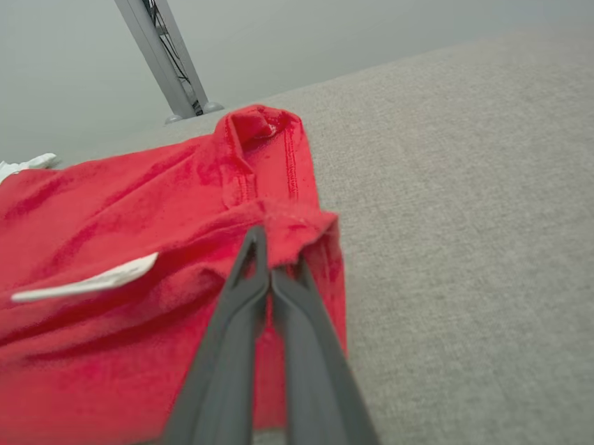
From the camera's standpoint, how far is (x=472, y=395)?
12.0 cm

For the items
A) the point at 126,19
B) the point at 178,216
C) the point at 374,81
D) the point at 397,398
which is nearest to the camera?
the point at 397,398

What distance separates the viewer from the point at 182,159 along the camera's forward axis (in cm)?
24.4

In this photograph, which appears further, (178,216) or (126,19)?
(126,19)

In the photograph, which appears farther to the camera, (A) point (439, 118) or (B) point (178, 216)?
(A) point (439, 118)

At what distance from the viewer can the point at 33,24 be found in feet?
1.606

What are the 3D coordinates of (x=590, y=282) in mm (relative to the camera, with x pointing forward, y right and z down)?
(139, 116, 24)

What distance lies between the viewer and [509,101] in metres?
0.231

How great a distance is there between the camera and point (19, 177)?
0.265 metres

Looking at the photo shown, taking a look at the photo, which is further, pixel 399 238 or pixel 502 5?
pixel 502 5

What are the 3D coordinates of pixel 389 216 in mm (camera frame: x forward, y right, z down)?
(180, 47, -3)

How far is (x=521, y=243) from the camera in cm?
15.6

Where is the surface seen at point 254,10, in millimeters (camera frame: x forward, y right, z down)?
(529, -66, -336)

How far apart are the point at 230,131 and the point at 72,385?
0.167 metres

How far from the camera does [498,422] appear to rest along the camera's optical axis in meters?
0.114

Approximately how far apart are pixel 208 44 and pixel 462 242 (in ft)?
1.796

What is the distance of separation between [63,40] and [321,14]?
41.6 centimetres

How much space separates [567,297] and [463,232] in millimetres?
46

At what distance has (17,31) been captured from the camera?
49.2 cm

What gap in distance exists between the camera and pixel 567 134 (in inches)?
7.83

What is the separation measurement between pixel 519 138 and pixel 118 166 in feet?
0.903

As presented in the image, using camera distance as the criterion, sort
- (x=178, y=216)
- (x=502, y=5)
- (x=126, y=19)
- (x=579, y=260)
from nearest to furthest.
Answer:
(x=579, y=260) → (x=178, y=216) → (x=126, y=19) → (x=502, y=5)

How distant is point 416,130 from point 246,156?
0.376 feet
